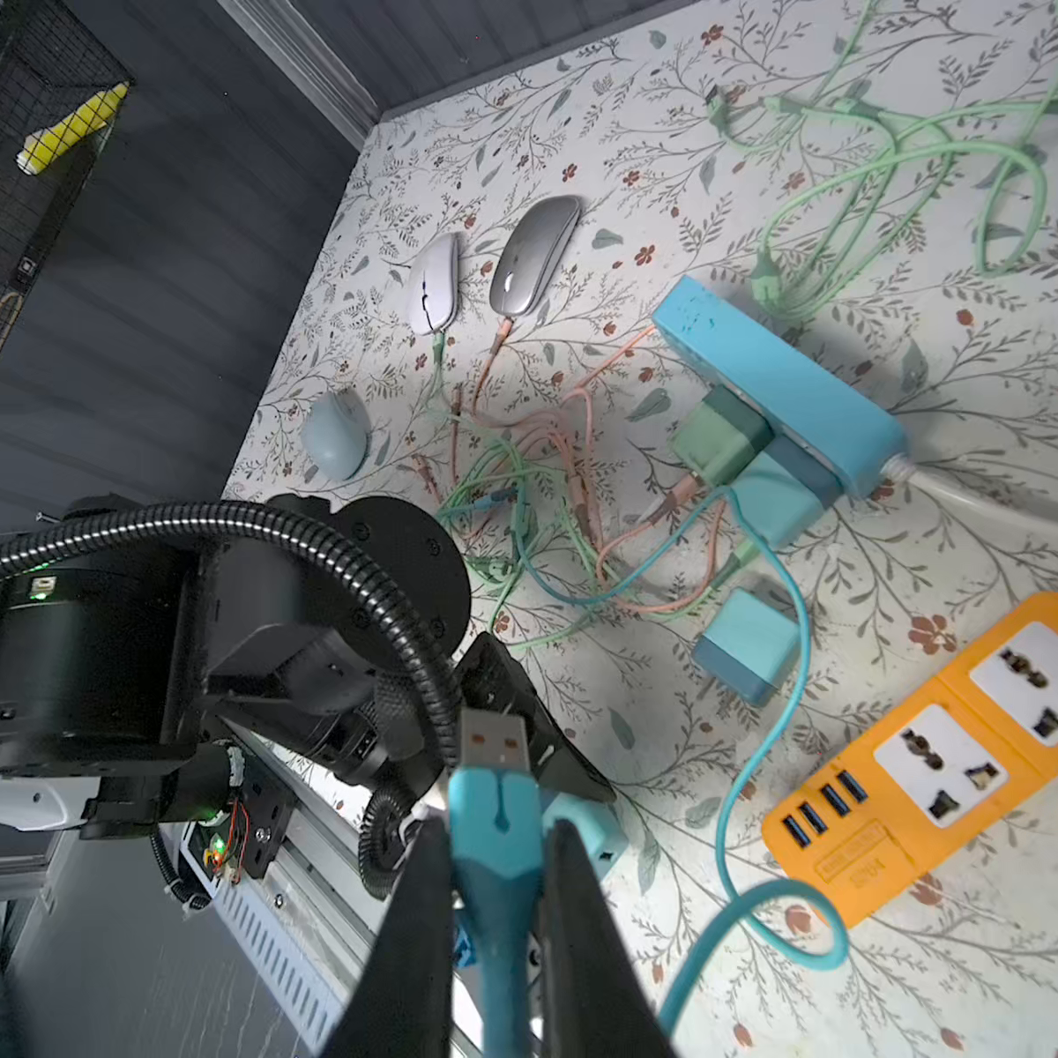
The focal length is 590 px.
Confirm or deny: the round blue-grey mouse located at x=334, y=433 is wider than 0.13 m.
Answer: Nope
Which of the plug and the round blue-grey mouse located at x=334, y=433 is at the front, depth-wise? Tell me briefly.
Answer: The plug.
Not the pixel distance, the real one: how far is the plug located at x=495, y=798 from the orange power strip located at x=968, y=752? Tell me briefly.
Answer: My estimate is 0.238 m.
Checking: how far is the grey mouse located at x=536, y=243 from my camera right now? Tell me briefly.
Answer: About 0.507 m.
depth of the white mouse located at x=436, y=279
Tell me briefly.
Answer: Roughly 0.581 m.
how far between the white mouse located at x=436, y=279 and the grey mouse located at x=536, y=243
Tell me briefly.
Answer: Estimated: 0.120 m.
